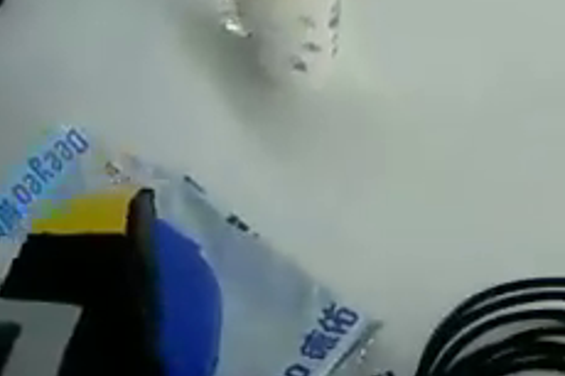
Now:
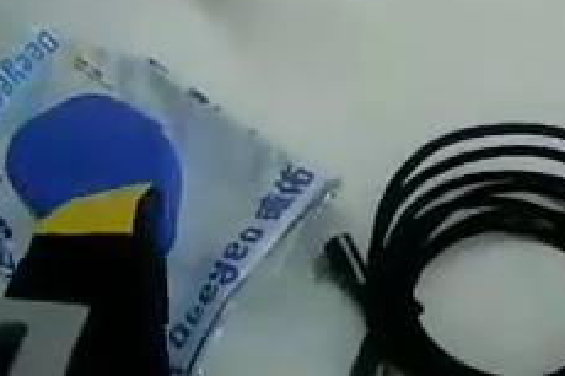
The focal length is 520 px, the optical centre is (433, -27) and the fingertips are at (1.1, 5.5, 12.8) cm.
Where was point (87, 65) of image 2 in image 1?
[118, 172]
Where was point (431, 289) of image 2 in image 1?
out of view
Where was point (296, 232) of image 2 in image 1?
[340, 371]
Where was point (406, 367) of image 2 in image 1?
out of view
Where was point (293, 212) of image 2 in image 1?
[338, 353]
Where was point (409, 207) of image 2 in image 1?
[449, 349]
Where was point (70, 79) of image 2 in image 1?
[101, 185]
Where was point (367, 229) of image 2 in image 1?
[407, 365]
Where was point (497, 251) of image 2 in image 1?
out of view
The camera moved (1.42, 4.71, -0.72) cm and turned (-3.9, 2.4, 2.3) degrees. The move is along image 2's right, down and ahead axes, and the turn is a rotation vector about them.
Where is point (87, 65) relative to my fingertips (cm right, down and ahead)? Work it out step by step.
Same point in image 1: (118, 172)
Lens distortion: too large to triangulate
Depth ≈ 23.2 cm
Right of the camera ≈ -18.7 cm
Down from the camera ≈ 5.0 cm
Offset = (right, down, depth) - fingertips = (-18.7, 5.0, 23.2) - (1.1, 5.5, 12.8) = (-19.8, -0.5, 10.4) cm
Would the fingertips close on that exact spot? no
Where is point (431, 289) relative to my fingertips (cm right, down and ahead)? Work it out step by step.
Same point in image 1: out of view, so can't triangulate
Depth ≈ 16.5 cm
Right of the camera ≈ -0.1 cm
Down from the camera ≈ 11.6 cm
Offset = (right, down, depth) - fingertips = (-0.1, 11.6, 16.5) - (1.1, 5.5, 12.8) = (-1.2, 6.1, 3.7) cm
Would the fingertips close on that exact spot? no
